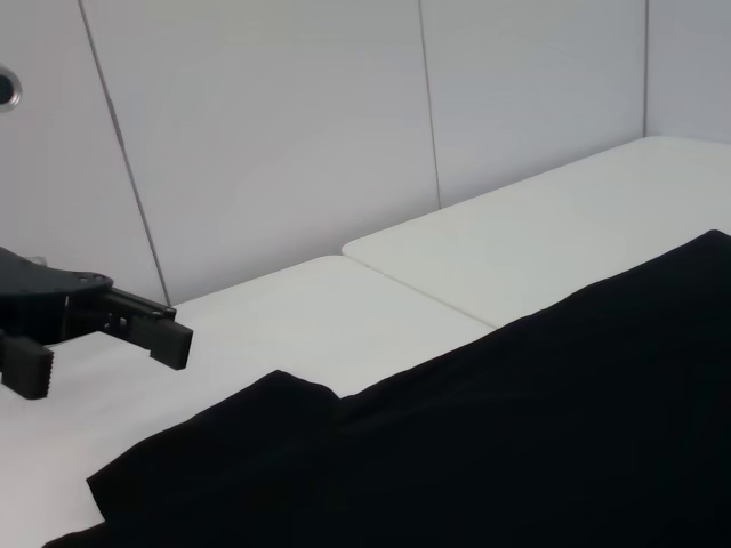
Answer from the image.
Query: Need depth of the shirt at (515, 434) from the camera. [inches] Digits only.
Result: 18.5
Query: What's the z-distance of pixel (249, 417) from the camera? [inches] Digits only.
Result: 21.1
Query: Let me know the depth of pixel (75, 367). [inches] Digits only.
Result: 26.3
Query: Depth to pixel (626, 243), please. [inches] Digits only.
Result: 29.0
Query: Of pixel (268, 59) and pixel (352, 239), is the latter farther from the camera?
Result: Yes
